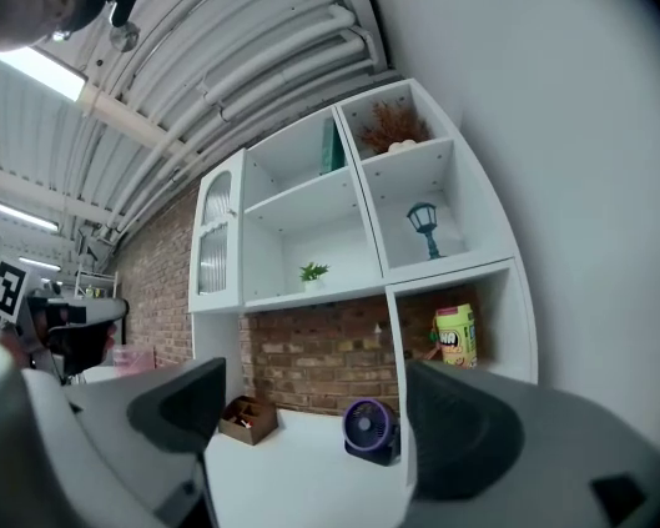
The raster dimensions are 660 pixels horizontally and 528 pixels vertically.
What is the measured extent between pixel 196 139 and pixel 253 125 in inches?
17.83

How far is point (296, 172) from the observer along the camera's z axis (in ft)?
2.851

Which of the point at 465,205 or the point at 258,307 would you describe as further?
the point at 258,307

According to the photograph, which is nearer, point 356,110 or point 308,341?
point 356,110

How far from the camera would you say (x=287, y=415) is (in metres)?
0.621

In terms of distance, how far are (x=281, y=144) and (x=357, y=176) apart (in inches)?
17.22

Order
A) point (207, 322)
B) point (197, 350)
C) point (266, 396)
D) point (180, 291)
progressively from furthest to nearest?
1. point (180, 291)
2. point (266, 396)
3. point (207, 322)
4. point (197, 350)

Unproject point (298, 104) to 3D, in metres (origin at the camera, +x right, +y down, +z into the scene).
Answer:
(-0.196, -1.159, 1.118)

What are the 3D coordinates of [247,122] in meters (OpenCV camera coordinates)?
(-0.560, -1.015, 1.084)

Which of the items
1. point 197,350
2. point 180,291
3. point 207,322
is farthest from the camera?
point 180,291

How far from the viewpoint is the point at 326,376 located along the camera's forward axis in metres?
0.696

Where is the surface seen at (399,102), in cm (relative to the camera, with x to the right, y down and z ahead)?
(26.8, -58.2, 55.4)

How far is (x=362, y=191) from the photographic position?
0.465m

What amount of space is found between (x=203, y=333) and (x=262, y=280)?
0.339m

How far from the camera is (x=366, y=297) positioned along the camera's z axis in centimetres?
71.6

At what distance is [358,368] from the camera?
66.7cm

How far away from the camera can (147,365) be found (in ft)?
3.559

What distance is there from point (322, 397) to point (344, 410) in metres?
0.104

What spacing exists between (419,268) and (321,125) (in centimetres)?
64.4

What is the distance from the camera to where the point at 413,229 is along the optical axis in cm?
63.7

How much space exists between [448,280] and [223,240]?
2.194 ft

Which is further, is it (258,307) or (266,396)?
(266,396)

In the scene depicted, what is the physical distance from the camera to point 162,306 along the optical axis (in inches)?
47.75
